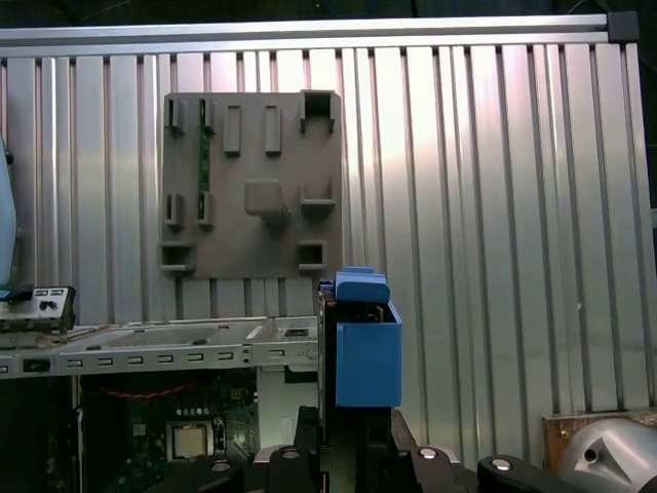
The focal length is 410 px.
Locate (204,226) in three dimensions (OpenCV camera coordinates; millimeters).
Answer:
(-141, -28, 462)

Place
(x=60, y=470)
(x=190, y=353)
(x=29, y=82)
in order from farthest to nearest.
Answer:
(x=29, y=82)
(x=60, y=470)
(x=190, y=353)

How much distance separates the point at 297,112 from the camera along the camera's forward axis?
47.4 centimetres

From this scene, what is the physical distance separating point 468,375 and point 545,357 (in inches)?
3.72

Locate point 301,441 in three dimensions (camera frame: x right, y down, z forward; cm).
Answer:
(-0.9, 6.0, 12.7)

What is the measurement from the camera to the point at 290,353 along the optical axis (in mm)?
299

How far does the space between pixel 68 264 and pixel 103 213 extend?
0.071m

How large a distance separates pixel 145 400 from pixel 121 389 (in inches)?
6.01

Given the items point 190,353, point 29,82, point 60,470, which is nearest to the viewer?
point 190,353

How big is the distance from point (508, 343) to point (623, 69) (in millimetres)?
370

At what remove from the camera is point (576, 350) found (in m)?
0.477

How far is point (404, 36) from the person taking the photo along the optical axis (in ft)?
1.630

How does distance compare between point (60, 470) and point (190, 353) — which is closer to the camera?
point (190, 353)

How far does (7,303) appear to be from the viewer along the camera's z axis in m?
0.333

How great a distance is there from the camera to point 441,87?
1.608ft

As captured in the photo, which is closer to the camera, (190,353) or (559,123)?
(190,353)

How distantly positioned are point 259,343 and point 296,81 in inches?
12.84

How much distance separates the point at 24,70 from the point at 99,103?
0.312 ft

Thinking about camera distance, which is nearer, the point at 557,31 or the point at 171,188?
the point at 171,188

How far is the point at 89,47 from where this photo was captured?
1.561 ft

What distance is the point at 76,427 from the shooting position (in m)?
0.373

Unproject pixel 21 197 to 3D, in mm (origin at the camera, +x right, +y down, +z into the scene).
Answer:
(-356, -62, 464)

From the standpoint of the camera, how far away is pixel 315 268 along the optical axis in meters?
0.428
